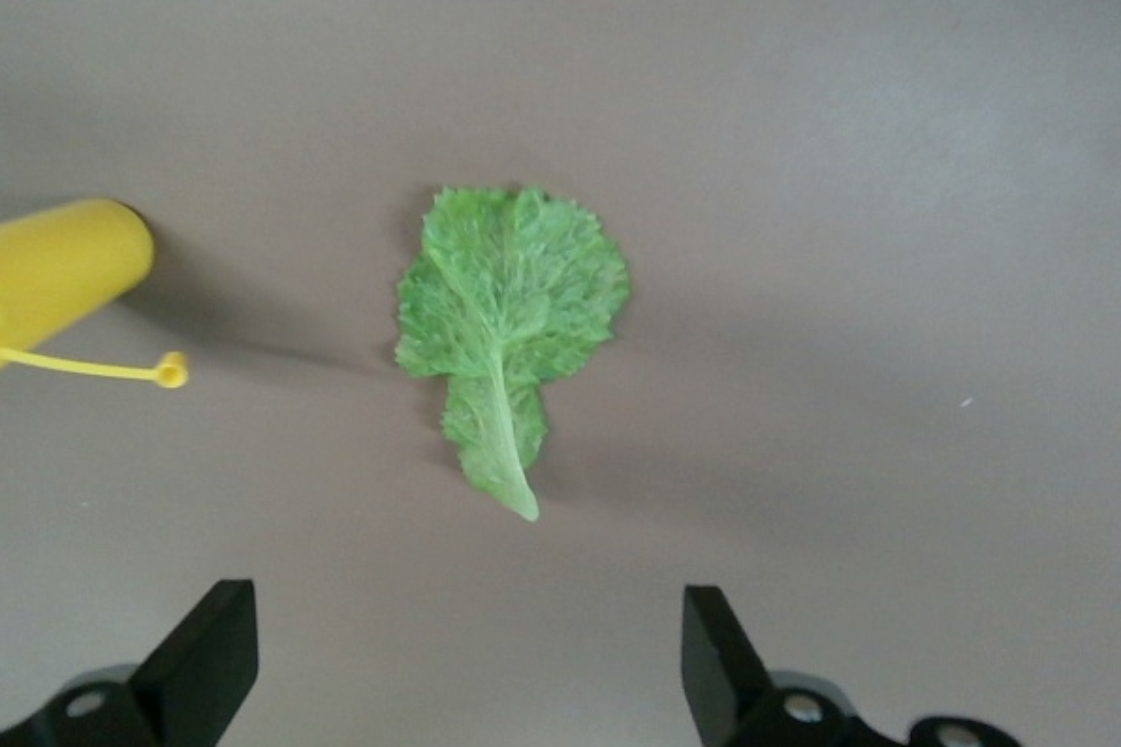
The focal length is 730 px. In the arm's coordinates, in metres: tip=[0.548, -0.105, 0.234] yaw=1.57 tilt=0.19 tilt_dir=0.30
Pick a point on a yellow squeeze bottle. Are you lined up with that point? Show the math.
Yellow squeeze bottle: pixel (2, 286)
Spot straight below the gripper: (474, 326)
Offset right in the image ≈ -0.161 m
Offset up in the image ≈ 0.049 m
Image right, in the arm's axes = (cos(yaw), sin(yaw)) = (cos(1.57), sin(1.57)) = (0.001, 1.000)
Image up, in the arm's axes = (-sin(yaw), cos(yaw)) = (-1.000, 0.001)
Move = offset right × image right + offset up × image up = -0.161 × (0.001, 1.000) + 0.049 × (-1.000, 0.001) = (-0.049, -0.161) m
New position = tip + move = (0.548, -0.105) + (-0.049, -0.161) = (0.499, -0.266) m
Distance to move = √((-0.049)² + (-0.161)²) = 0.168 m
Lined up (within 0.02 m)? 0.168 ≥ 0.02, so no
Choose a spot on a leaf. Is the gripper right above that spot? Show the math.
Leaf: pixel (512, 294)
Spot straight below the gripper: (474, 326)
Offset right in the image ≈ 0.020 m
Offset up in the image ≈ 0.016 m
Image right, in the arm's axes = (cos(yaw), sin(yaw)) = (cos(1.57), sin(1.57)) = (0.001, 1.000)
Image up, in the arm's axes = (-sin(yaw), cos(yaw)) = (-1.000, 0.001)
Move = offset right × image right + offset up × image up = 0.020 × (0.001, 1.000) + 0.016 × (-1.000, 0.001) = (-0.016, 0.020) m
New position = tip + move = (0.548, -0.105) + (-0.016, 0.020) = (0.532, -0.085) m
Distance to move = √((-0.016)² + 0.020²) = 0.026 m
Lined up (within 0.02 m)? 0.026 ≥ 0.02, so no
